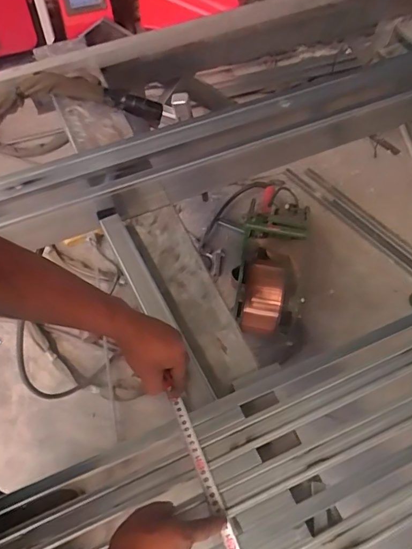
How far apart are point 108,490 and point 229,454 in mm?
174

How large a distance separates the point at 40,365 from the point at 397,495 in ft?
3.837

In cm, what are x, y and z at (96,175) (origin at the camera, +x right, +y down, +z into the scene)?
(-24.3, -22.0, 94.0)

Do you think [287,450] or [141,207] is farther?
[141,207]

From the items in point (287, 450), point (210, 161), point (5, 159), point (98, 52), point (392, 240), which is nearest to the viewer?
point (287, 450)

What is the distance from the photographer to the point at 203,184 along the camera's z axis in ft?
3.071

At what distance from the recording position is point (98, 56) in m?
1.210

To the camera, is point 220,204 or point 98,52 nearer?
point 98,52

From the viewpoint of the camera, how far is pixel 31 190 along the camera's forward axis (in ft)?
2.789

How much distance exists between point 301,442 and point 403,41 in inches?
66.18

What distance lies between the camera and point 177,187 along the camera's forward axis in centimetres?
90.6

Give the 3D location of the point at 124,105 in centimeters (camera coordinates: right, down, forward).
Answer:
(-20.9, -43.4, 108.0)

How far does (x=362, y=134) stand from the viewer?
41.22 inches

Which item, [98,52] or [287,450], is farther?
[98,52]

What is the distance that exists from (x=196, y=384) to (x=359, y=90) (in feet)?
2.609

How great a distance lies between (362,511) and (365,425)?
0.371 ft

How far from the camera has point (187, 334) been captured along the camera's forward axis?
756 millimetres

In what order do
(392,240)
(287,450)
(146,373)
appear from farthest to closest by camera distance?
(392,240) > (287,450) > (146,373)

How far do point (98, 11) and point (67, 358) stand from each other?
2.083 metres

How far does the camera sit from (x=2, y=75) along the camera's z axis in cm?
110.8

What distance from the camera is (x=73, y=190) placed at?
890mm

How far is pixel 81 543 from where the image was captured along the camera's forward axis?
555 mm

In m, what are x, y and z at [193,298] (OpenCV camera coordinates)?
(-0.024, 0.044, 0.799)
